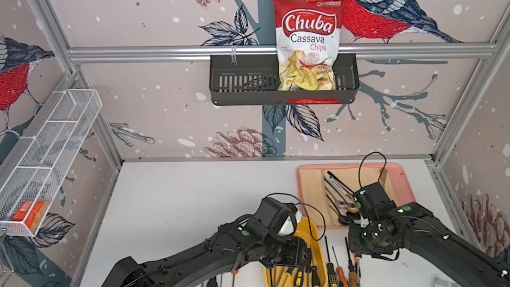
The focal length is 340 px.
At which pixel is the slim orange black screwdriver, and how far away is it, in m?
(342, 282), 0.909 m
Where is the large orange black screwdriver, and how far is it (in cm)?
(235, 271), 94.3 cm
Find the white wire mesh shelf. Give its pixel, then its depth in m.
(18, 204), 0.715 m
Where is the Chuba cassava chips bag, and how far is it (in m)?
(308, 29), 0.832 m
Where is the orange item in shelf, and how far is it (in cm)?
(30, 213), 65.2 cm
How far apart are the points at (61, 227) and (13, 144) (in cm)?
28.7
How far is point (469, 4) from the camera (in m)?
0.89
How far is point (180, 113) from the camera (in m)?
1.13
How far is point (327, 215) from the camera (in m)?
1.07
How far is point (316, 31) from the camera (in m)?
0.83
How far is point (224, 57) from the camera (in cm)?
93.8
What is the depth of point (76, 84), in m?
0.97
